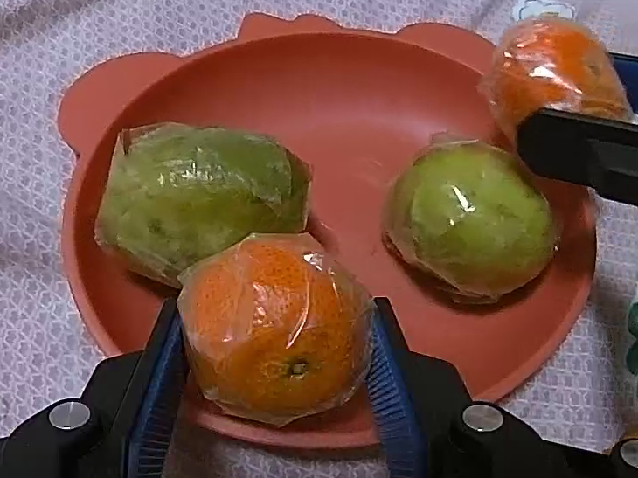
Query: With fingers that open to 8 cm, is the orange located at (x=275, y=321) too wide for the gripper to close around it? Return a boolean.
Result: False
Query: Which way does the orange located at (x=275, y=321) need to move relative to the camera to reach the red plate located at (x=353, y=103), farther or closer?
Result: Farther
Query: Compared to the big green fruit located at (x=465, y=214), does the orange located at (x=275, y=321) lie to the left or the right in this wrist-camera image?
Result: Left
Query: Given that the red plate located at (x=353, y=103) won't move, must the big green fruit located at (x=465, y=214) go left or right to reach it?
Result: Left
Query: Toward the orange located at (x=275, y=321), does the big green fruit located at (x=465, y=214) need to move up or down in the image?
Result: Down
Query: Using the red plate located at (x=353, y=103) as the anchor, which vertical direction in the image is the orange located at (x=275, y=321)? Answer up or down.
Result: Down
